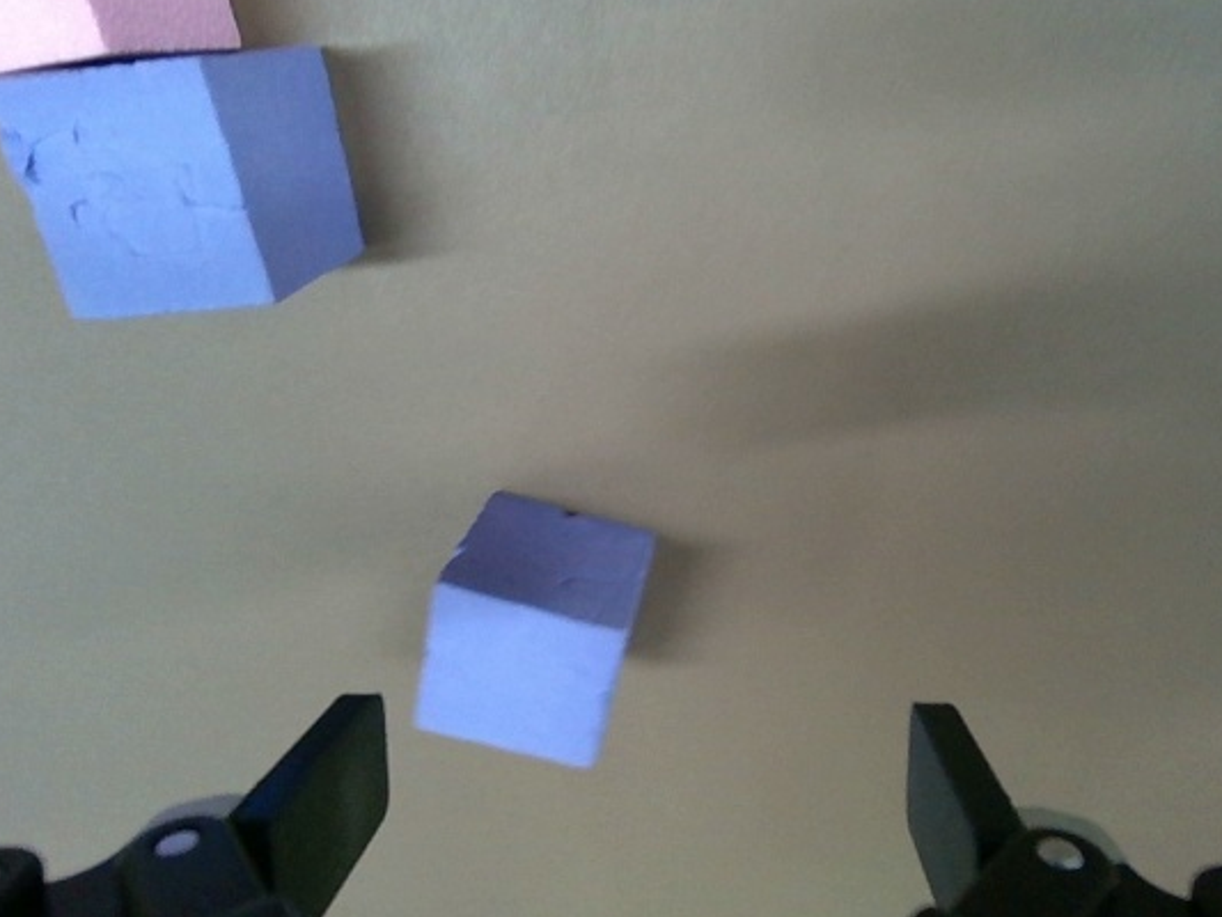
- Planning a pinch grasp: is the purple block narrower than the 10 centimetres finger gap? (Y/N)
- Y
- How far is the purple block from where the picture was taken?
- The distance between the camera and the purple block comes out to 26.9 centimetres.
